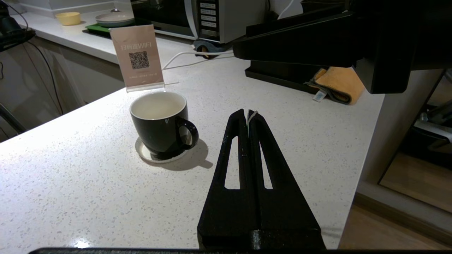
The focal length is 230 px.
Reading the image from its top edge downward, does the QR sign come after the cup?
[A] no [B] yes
A
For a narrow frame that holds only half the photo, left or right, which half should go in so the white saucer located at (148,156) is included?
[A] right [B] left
B
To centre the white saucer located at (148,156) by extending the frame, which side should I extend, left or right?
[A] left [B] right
A
